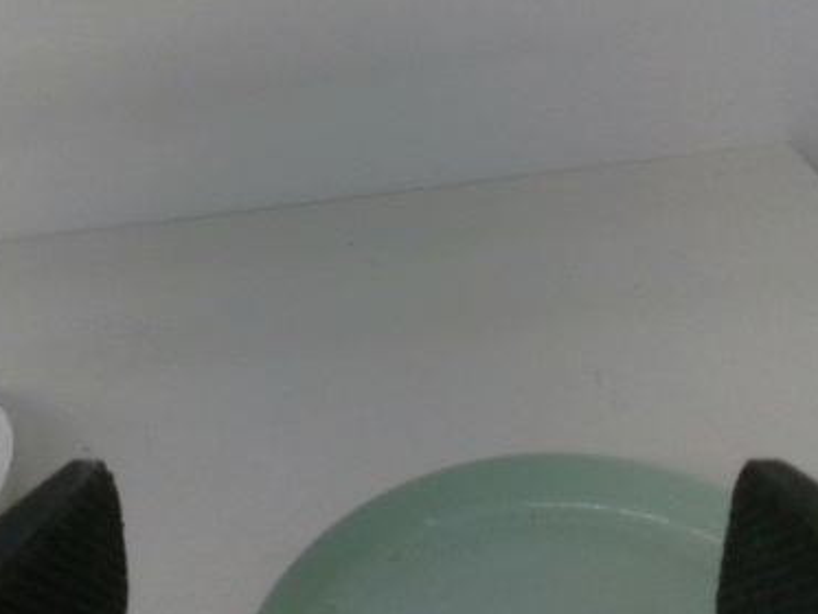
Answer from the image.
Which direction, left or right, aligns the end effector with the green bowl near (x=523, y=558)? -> right
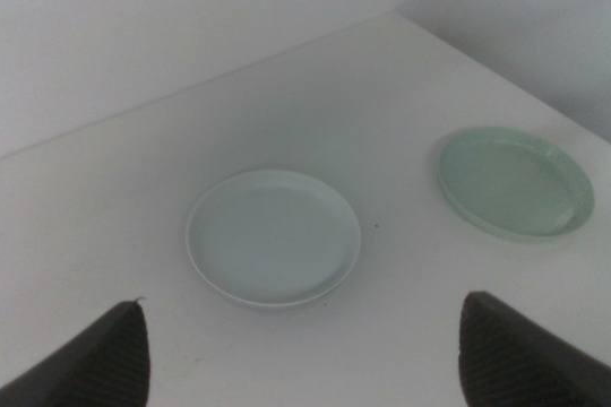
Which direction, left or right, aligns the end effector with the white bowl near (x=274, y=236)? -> left
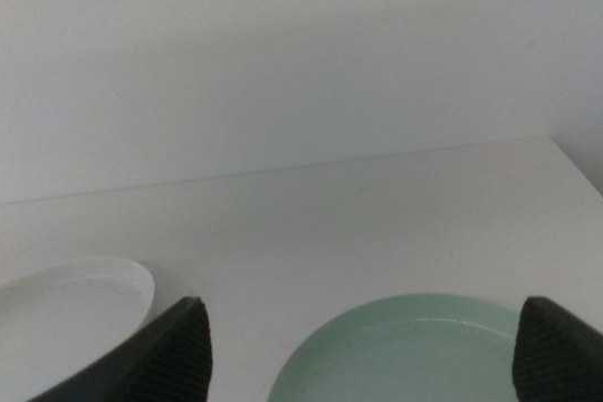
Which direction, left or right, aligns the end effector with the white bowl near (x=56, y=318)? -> left
